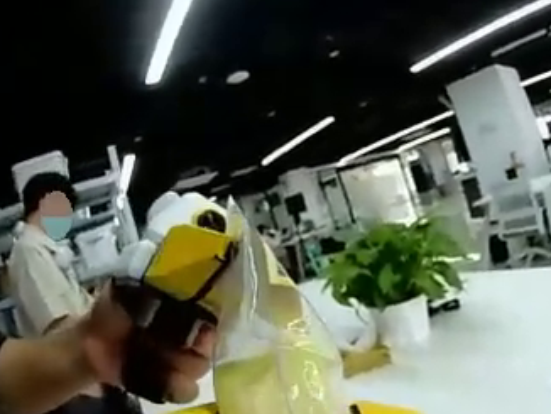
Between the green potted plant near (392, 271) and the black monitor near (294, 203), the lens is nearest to the green potted plant.
